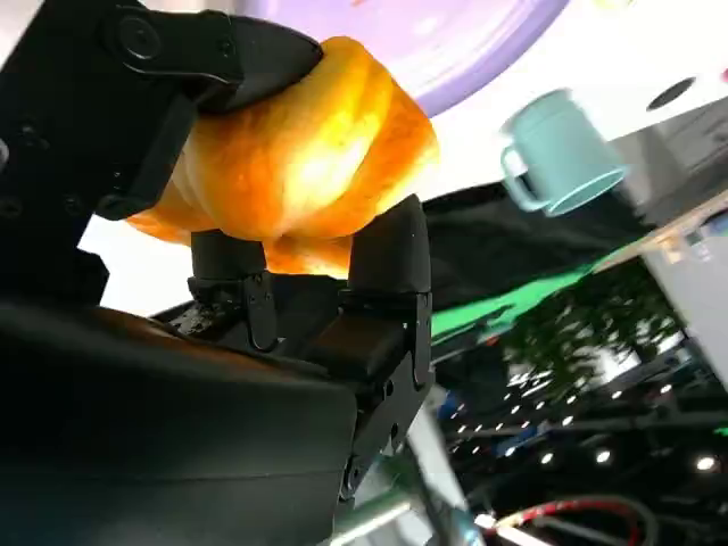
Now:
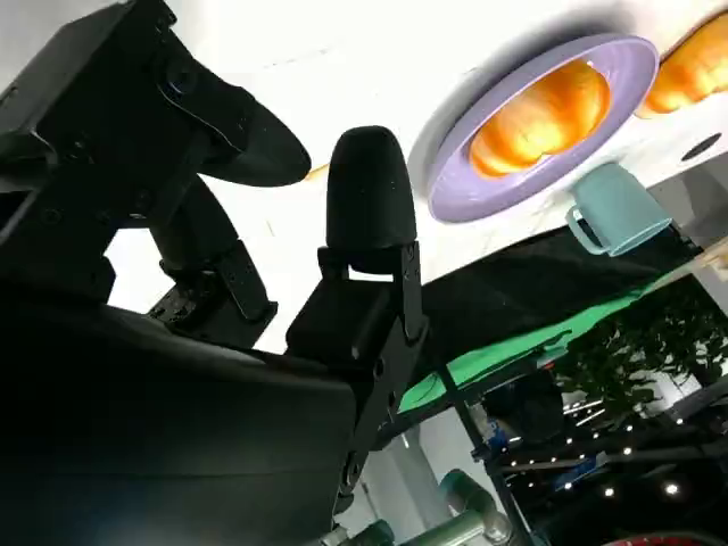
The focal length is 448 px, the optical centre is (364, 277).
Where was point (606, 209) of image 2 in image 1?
[548, 152]
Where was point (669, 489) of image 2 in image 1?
[600, 456]
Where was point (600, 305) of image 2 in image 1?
[545, 279]
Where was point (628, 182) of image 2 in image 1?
[576, 120]
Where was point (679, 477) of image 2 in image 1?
[611, 445]
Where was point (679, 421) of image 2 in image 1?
[616, 395]
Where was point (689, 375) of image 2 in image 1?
[631, 353]
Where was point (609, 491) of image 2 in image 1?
[547, 457]
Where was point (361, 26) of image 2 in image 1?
out of view
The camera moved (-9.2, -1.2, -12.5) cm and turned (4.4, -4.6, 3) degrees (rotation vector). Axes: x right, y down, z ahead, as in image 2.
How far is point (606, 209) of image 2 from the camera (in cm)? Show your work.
In image 1: (548, 152)
Lens distortion: small
Corrected for the turn = (548, 152) rotated by (-4.4, 4.6, -3) degrees = (581, 174)
Disparity in y = 174 − 209 = -35 px
Pixels from centre = 174 − 277 = -103 px
Depth = (focal length × move down − pixels from centre × move ahead) / disparity = (448 × (-1.2) − (-103) × (-12.5)) / (-35) = (-537.6 − 1287.5) / (-35) = -1825.1 / (-35) = 52.1 cm
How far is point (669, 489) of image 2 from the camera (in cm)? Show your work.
In image 1: (600, 456)
Lens distortion: small
Corrected for the turn = (600, 456) rotated by (-4.4, 4.6, -3) degrees = (668, 493)
Disparity in y = 493 − 489 = 4 px, too small to triangulate
Estimated depth ≈ 466.3 cm
